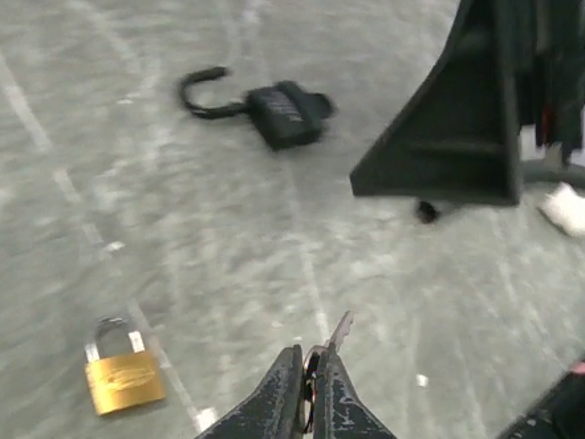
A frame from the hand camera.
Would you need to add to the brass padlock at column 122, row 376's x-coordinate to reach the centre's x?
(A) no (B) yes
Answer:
B
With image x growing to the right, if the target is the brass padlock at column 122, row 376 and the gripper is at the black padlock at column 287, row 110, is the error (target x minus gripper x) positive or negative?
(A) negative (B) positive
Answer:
A
